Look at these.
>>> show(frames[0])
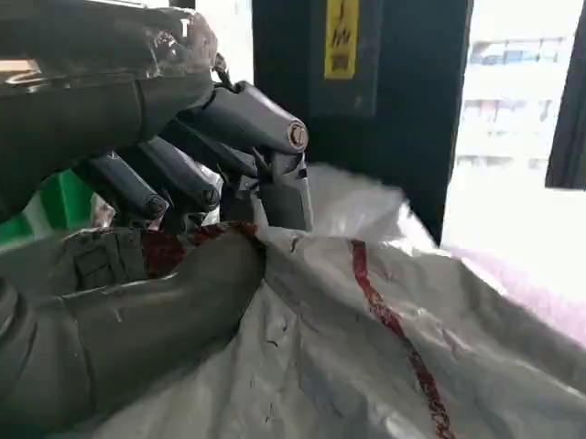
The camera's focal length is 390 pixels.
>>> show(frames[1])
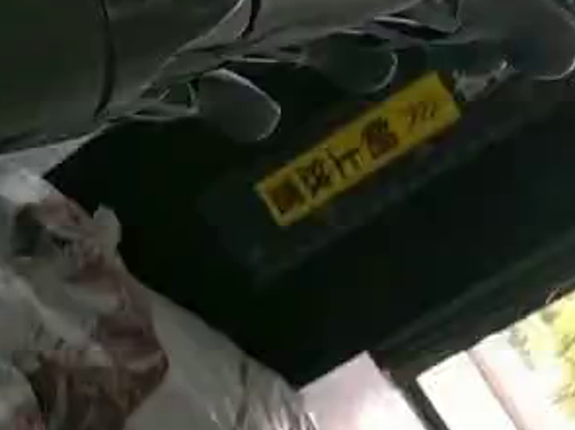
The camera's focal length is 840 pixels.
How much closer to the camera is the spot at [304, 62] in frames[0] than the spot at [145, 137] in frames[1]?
5.4 cm
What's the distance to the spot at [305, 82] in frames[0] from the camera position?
about 32.3 cm
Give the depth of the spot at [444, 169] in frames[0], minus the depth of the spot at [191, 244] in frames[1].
-6.8 cm
